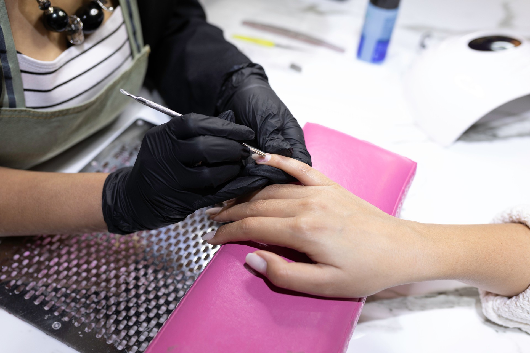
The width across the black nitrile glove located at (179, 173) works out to 0.082 meters.
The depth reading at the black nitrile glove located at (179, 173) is 0.400 meters.
